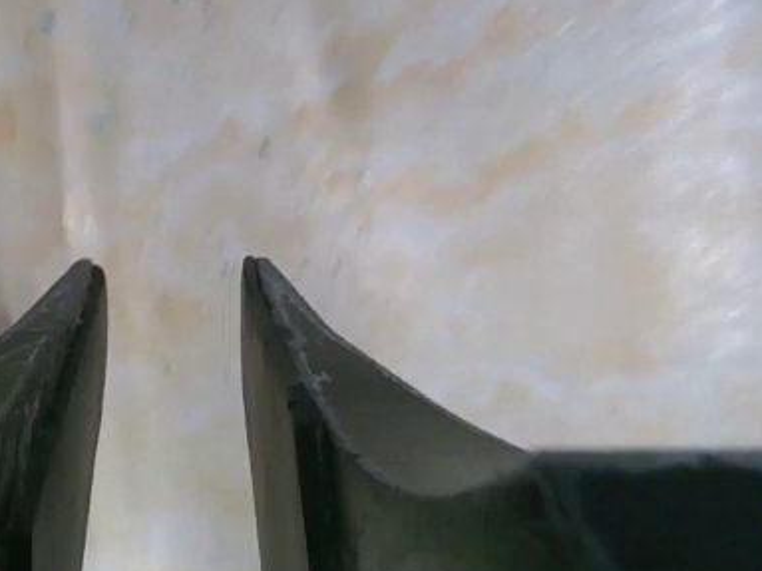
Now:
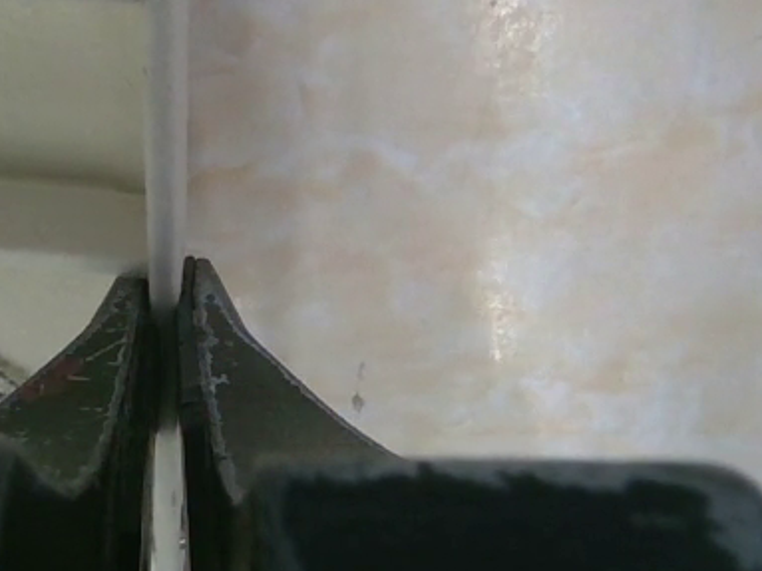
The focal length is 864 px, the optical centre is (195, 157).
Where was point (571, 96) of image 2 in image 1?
[716, 333]
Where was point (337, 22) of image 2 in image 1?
[480, 259]
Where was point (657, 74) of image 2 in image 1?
out of view
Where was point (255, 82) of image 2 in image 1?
[407, 311]
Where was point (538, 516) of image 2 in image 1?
on the gripper
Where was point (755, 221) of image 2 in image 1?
out of view
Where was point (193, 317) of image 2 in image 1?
on the gripper
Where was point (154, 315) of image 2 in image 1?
on the gripper
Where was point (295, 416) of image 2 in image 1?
on the gripper
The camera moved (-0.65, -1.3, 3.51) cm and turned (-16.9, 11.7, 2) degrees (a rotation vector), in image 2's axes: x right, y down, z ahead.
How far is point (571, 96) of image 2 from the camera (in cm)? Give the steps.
Match in image 1: (716, 333)
Lens distortion: small
Without the rotation = (716, 333) rotated by (16.9, -11.7, -2) degrees = (495, 57)
Shift in x = 495 - 571 = -76 px
Pixels from centre = 495 - 195 = 300 px
Depth = (focal length * move right - pixels from centre * move ahead) / shift = (864 * (-0.65) - 300 * 3.51) / (-76) = (-561.6 - 1053) / (-76) = -1614.6 / (-76) = 21.2 cm
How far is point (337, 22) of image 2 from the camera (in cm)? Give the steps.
Match in image 1: (480, 259)
Lens distortion: small
Without the rotation = (480, 259) rotated by (16.9, -11.7, -2) degrees = (294, -4)
Shift in x = 294 - 337 = -43 px
Pixels from centre = 294 - 195 = 99 px
Depth = (focal length * move right - pixels from centre * move ahead) / shift = (864 * (-0.65) - 99 * 3.51) / (-43) = (-561.6 - 347.49) / (-43) = -909.09 / (-43) = 21.1 cm
